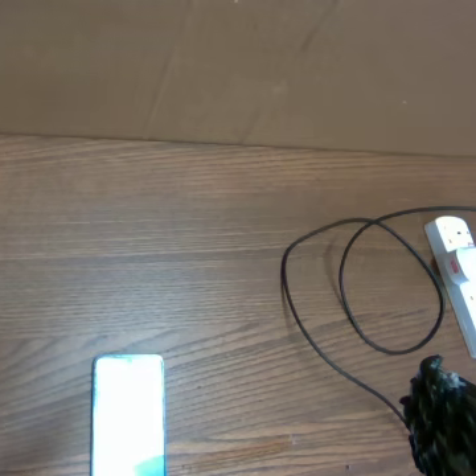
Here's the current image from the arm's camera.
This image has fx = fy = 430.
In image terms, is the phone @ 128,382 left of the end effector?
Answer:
yes
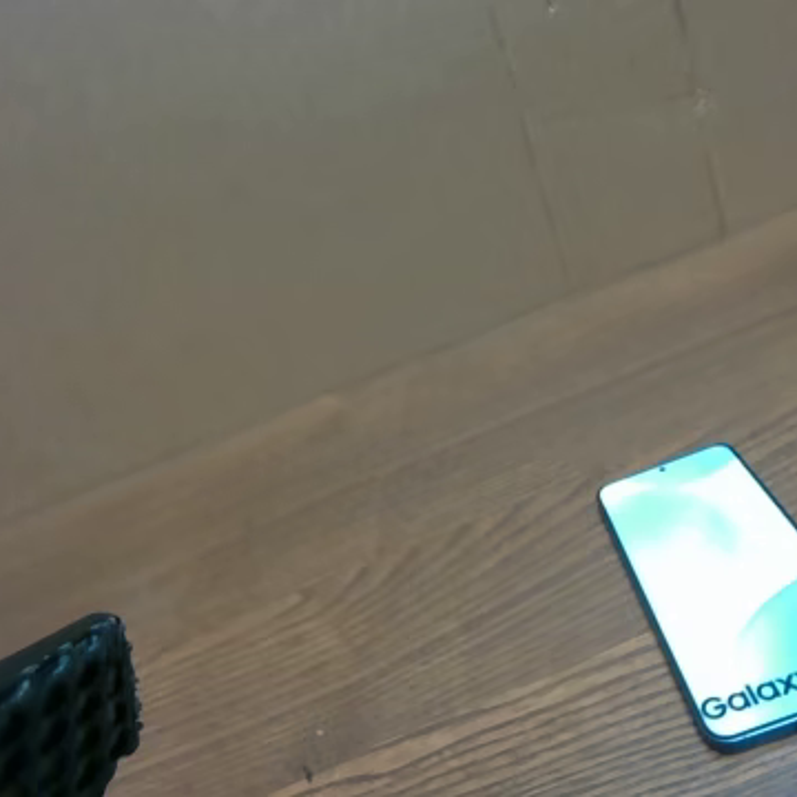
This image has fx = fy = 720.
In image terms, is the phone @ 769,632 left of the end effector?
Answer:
no
